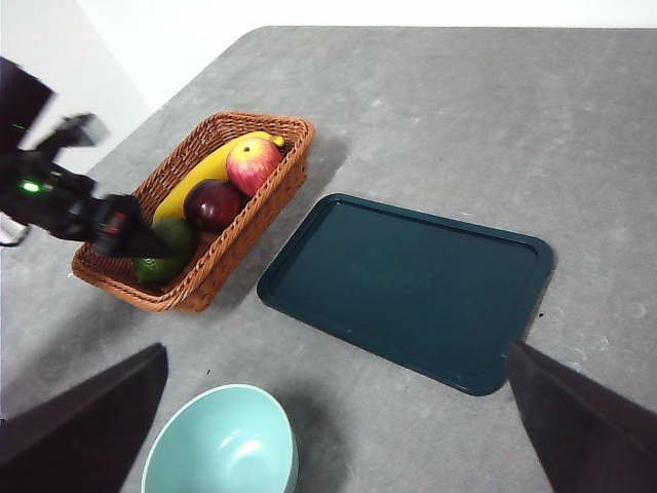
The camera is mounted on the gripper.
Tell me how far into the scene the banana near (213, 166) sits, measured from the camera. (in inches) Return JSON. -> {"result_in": 23.0}
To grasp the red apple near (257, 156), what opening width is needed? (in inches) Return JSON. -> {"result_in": 2.7}
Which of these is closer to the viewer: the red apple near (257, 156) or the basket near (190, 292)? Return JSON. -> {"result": "basket"}
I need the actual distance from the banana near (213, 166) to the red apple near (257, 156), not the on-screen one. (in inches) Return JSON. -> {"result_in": 3.1}
